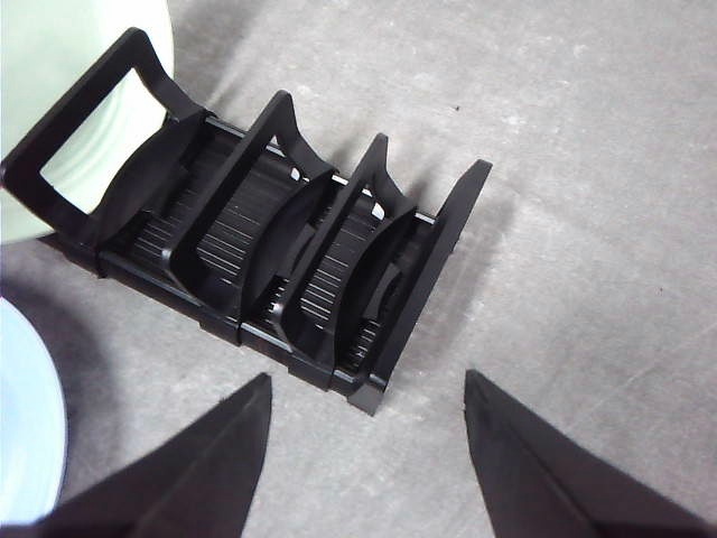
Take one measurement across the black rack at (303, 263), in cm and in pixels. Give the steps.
True span ≈ 19.1 cm
Edges: (53, 108), (430, 288)
Apparent span = √((430 − 53)² + (288 − 108)²) = 418 px
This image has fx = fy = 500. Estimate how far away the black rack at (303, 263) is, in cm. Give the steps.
Distance = focal length × true span ÷ apparent span = 500 × 19.1 ÷ 418 = 22.8 cm
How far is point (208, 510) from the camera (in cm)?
8.6
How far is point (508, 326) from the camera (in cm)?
28.7
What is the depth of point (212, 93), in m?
0.34
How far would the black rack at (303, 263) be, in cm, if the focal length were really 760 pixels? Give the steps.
Distance = focal length × true span ÷ apparent span = 760 × 19.1 ÷ 418 = 34.7 cm
